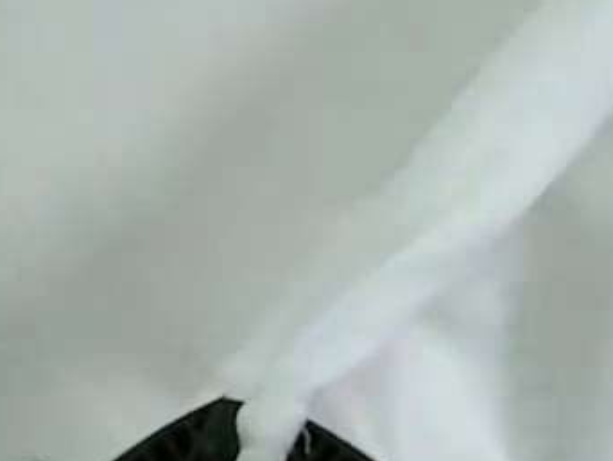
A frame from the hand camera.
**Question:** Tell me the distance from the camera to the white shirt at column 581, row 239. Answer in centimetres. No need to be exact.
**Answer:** Approx. 17 cm

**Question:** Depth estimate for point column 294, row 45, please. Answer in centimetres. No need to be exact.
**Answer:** Approx. 18 cm

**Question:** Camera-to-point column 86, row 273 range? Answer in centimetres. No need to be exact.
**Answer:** Approx. 19 cm

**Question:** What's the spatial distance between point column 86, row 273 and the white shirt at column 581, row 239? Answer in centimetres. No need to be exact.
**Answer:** Approx. 11 cm

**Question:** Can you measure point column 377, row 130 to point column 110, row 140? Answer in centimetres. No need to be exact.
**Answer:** Approx. 6 cm

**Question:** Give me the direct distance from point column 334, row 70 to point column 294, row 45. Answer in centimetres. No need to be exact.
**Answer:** Approx. 1 cm

